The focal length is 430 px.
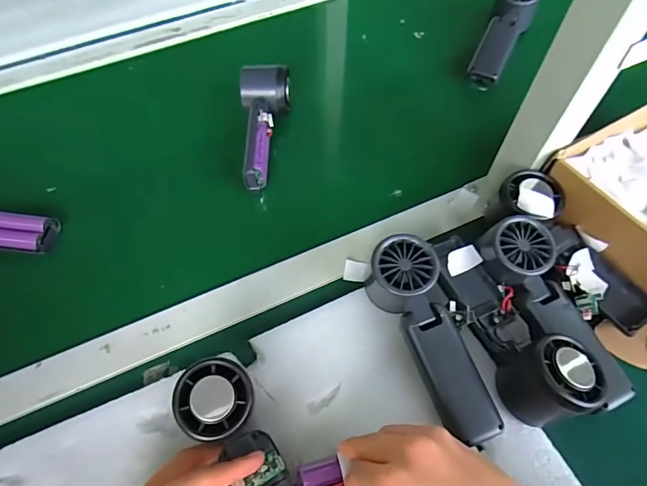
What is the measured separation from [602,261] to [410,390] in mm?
216

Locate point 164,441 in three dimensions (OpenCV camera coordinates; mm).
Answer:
(-124, 155, 324)

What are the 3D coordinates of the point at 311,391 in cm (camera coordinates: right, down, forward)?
(-1.0, 12.2, 34.7)

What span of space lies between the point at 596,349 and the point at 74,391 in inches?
17.22

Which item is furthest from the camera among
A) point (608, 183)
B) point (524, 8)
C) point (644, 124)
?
point (524, 8)

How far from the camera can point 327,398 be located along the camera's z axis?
0.344m

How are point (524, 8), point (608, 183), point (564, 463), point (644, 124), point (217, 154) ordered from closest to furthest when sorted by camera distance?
point (564, 463)
point (608, 183)
point (644, 124)
point (524, 8)
point (217, 154)

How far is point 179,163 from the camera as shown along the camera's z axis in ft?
2.383

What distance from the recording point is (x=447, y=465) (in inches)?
8.74

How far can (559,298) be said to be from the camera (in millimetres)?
366

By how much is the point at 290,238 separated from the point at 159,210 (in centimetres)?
26.2

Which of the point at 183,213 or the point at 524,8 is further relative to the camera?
the point at 183,213

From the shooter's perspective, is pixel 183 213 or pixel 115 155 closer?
pixel 115 155

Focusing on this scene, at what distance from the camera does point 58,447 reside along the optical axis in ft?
1.051

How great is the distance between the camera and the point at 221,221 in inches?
31.71

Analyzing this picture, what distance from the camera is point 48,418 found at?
13.30 inches

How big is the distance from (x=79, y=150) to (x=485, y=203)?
0.564 metres

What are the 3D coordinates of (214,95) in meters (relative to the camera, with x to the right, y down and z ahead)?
(-0.181, -0.244, 0.703)

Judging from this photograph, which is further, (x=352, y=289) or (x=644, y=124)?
(x=644, y=124)

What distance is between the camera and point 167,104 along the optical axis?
0.670 m

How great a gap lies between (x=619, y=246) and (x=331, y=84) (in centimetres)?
56.9

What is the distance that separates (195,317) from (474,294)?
0.249 m

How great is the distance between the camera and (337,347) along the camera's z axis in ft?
1.200
